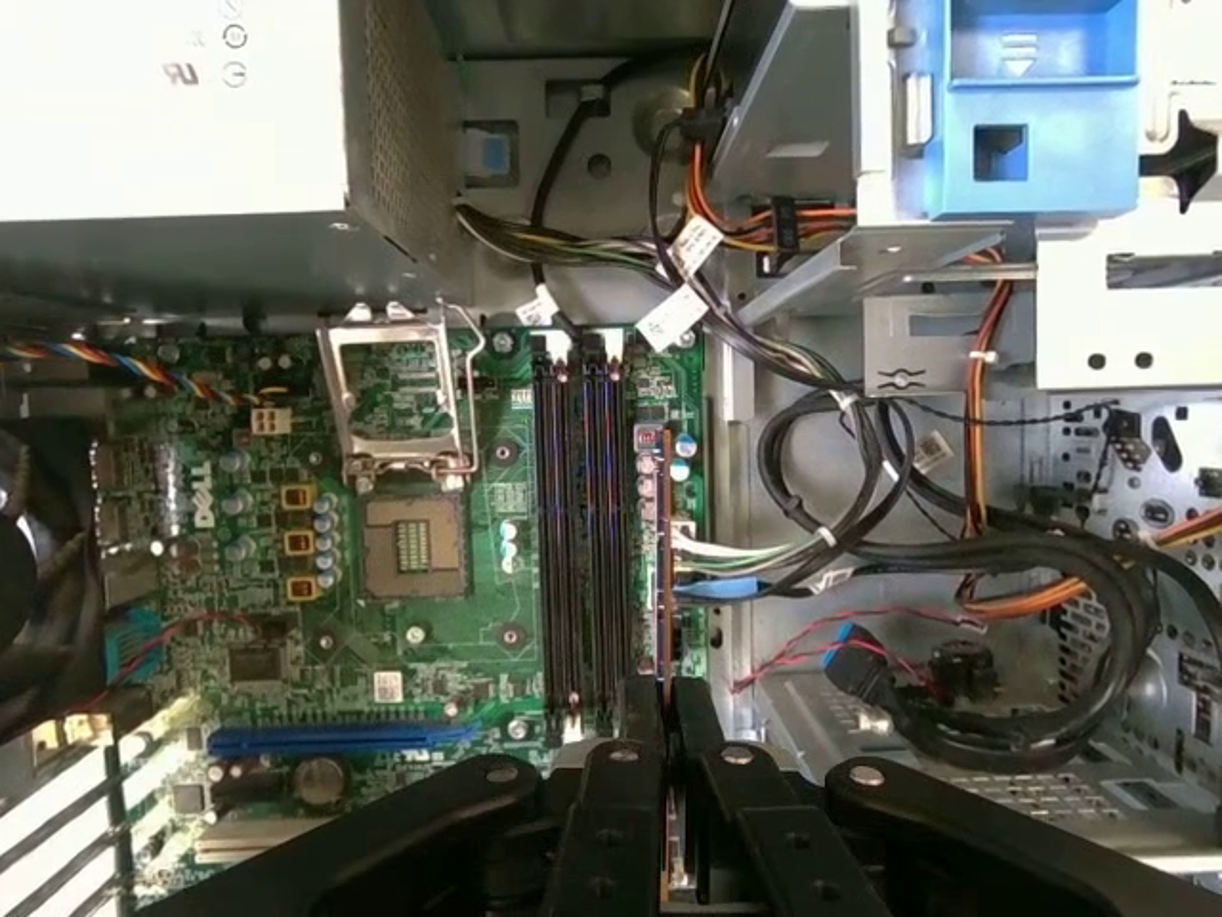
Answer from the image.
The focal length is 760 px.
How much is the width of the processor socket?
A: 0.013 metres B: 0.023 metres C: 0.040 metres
C: 0.040 metres
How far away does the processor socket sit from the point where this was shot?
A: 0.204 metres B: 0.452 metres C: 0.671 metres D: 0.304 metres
D: 0.304 metres
